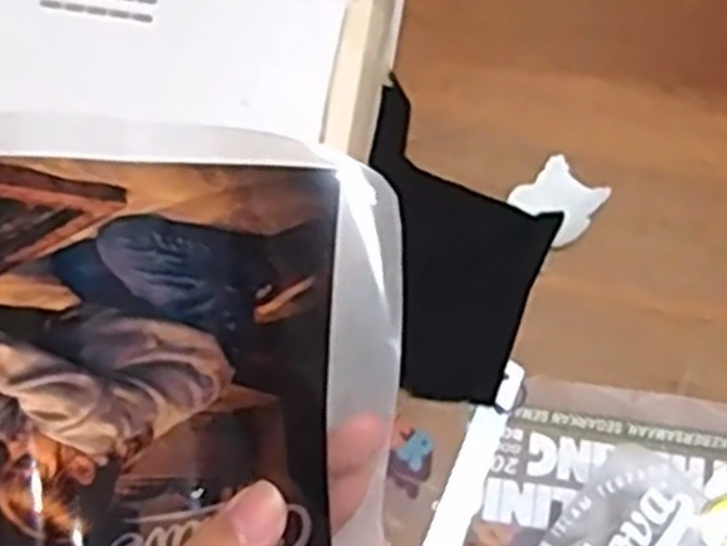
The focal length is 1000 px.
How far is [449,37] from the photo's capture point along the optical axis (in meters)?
0.94

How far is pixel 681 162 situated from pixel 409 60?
0.851 ft

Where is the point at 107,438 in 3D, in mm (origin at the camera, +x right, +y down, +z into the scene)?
(-69, 44, 264)

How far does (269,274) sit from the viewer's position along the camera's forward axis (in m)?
0.26

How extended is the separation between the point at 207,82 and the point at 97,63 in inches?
3.10

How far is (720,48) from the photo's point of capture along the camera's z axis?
954 millimetres

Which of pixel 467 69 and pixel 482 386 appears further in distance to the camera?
pixel 467 69

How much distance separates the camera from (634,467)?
0.74 m

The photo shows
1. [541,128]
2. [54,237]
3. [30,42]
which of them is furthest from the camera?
[541,128]

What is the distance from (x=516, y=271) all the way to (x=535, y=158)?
0.383 ft

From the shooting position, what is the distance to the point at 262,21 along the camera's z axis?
0.74m

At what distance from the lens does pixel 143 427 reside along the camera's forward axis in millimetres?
268

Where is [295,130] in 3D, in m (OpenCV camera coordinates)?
(-0.048, -0.098, 0.706)

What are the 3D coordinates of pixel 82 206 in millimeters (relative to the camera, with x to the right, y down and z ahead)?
(-73, -17, 260)

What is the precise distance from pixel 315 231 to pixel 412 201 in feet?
1.91

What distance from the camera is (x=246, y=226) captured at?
10.45 inches

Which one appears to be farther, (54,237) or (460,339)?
(460,339)

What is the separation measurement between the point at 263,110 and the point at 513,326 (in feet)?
0.91

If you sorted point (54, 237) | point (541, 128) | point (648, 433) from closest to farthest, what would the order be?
point (54, 237)
point (648, 433)
point (541, 128)

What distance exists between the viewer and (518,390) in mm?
815

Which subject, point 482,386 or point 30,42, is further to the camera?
point 482,386

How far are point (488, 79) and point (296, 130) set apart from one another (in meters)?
0.28

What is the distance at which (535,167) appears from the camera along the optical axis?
89.5 cm
